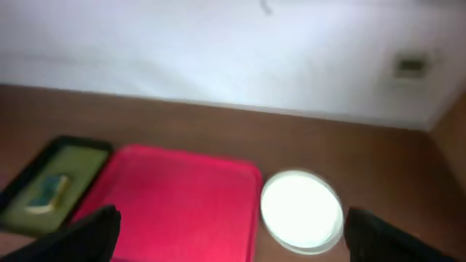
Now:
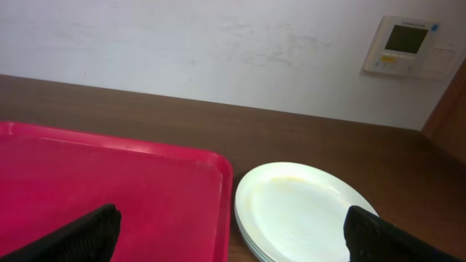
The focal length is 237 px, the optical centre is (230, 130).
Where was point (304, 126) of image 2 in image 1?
[320, 131]
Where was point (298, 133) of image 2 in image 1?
[313, 139]
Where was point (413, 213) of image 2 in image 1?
[376, 210]
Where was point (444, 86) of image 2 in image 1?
[453, 97]
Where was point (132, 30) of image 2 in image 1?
[191, 64]
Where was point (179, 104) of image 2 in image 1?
[226, 115]
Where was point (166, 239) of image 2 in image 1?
[225, 221]
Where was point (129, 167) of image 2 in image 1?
[202, 176]
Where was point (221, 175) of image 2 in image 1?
[254, 180]
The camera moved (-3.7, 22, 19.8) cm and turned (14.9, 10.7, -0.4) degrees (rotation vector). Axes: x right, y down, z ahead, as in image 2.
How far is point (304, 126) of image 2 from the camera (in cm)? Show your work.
In image 1: (320, 131)
Lens distortion: small
Without the rotation = (320, 131) rotated by (-14.9, -10.7, 0.4) degrees = (274, 193)
Shift in y = 193 - 126 = 67 px
Pixels from centre = 193 - 130 = 63 px
Depth = (focal length * move down - pixels from centre * move ahead) / shift = (237 * 22 - 63 * 19.8) / 67 = (5214 - 1247.4) / 67 = 3966.6 / 67 = 59.2 cm
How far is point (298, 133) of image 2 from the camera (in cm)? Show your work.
In image 1: (313, 139)
Lens distortion: small
Without the rotation = (313, 139) rotated by (-14.9, -10.7, 0.4) degrees = (268, 201)
Shift in y = 201 - 133 = 68 px
Pixels from centre = 201 - 130 = 71 px
Depth = (focal length * move down - pixels from centre * move ahead) / shift = (237 * 22 - 71 * 19.8) / 68 = (5214 - 1405.8) / 68 = 3808.2 / 68 = 56.0 cm
